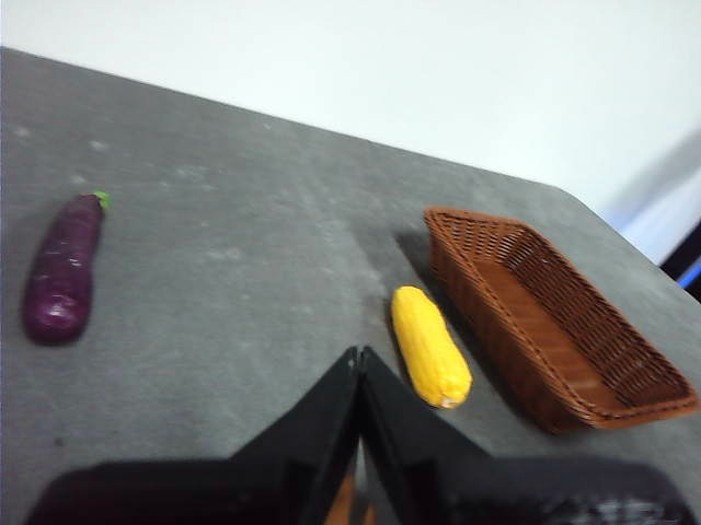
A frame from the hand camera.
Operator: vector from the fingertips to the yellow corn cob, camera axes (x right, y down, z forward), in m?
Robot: (0.062, 0.057, 0.250)
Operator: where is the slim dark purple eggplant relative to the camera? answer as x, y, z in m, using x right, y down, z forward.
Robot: (-0.178, 0.013, 0.298)
